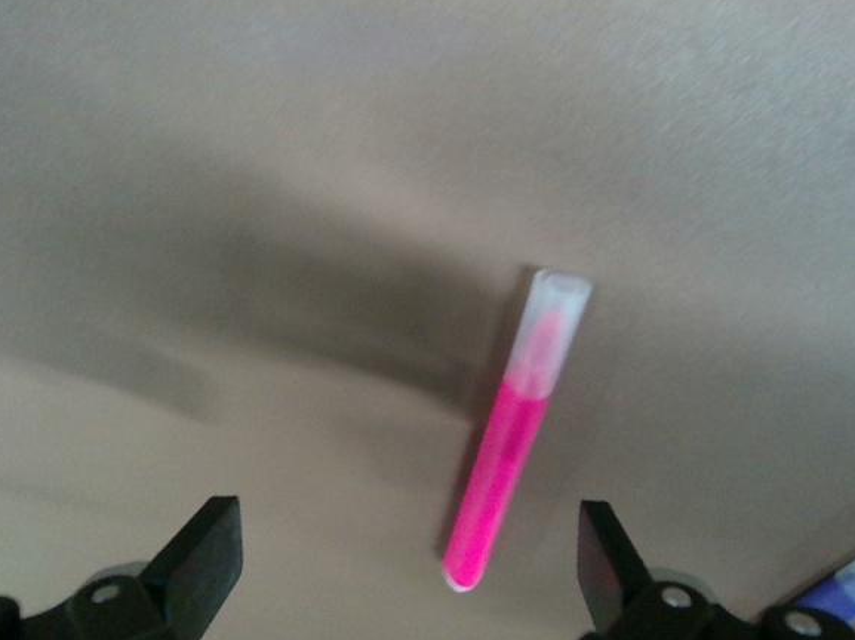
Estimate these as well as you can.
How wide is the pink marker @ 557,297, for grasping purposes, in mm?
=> Approximately 16 millimetres.
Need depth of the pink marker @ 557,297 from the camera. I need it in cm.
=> Maybe 15.7 centimetres.
